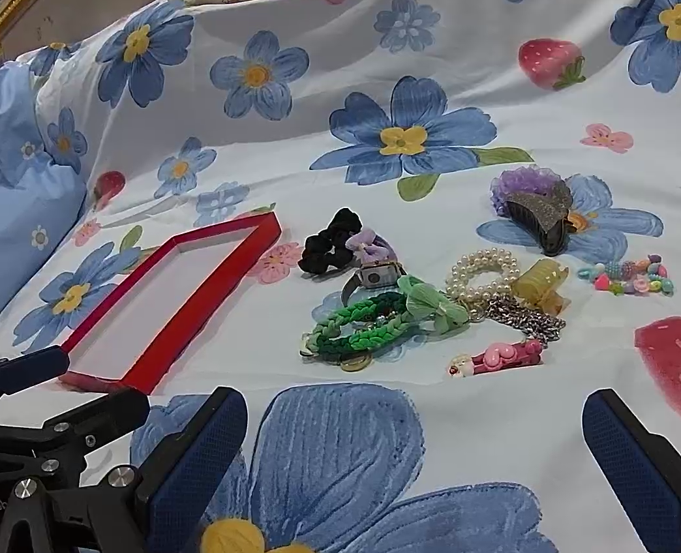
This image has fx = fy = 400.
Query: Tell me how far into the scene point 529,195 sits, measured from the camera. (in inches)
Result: 13.7 inches.
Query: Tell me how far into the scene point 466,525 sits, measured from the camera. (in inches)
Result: 5.9 inches.
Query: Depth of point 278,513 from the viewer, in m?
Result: 0.180 metres.
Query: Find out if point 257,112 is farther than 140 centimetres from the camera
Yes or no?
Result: No.
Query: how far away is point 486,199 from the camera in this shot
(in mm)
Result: 421 millimetres.
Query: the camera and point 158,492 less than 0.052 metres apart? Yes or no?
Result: No.
